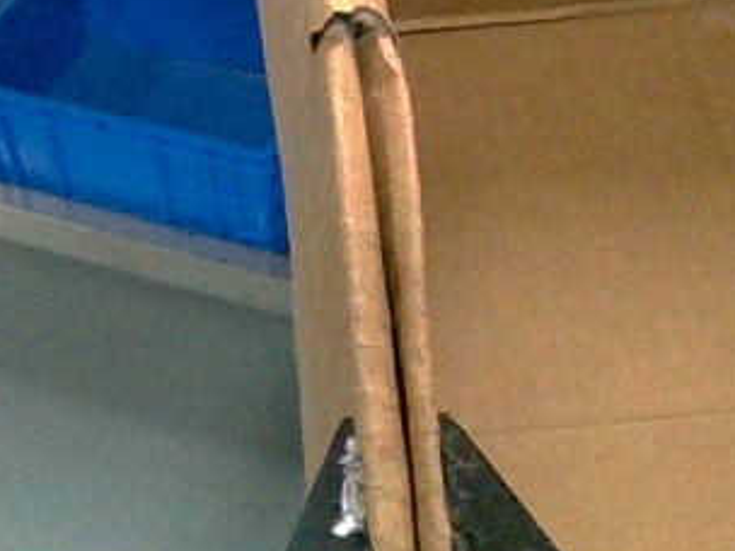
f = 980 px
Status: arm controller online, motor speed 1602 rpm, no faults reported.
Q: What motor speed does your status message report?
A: 1602 rpm
Q: Depth estimate for the spot at <603, 303>, please.
A: Around 30 cm.
Q: Give me the range from the camera to the cardboard box at <673, 361>.
A: Roughly 29 cm from the viewpoint.
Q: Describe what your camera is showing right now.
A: Two dark gripper fingers are on either side of the folded edge of a brown cardboard box, with a blue plastic crate in the background on the left.
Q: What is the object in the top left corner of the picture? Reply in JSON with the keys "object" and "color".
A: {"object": "plastic crate", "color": "blue"}
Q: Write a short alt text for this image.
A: A robot gripper's black fingers straddling the edge of a cardboard box near a blue crate.
